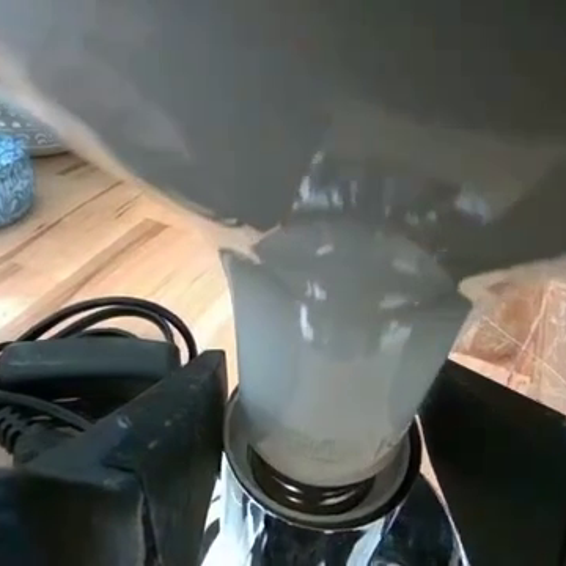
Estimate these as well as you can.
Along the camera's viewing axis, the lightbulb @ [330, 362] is 6.8 cm out.
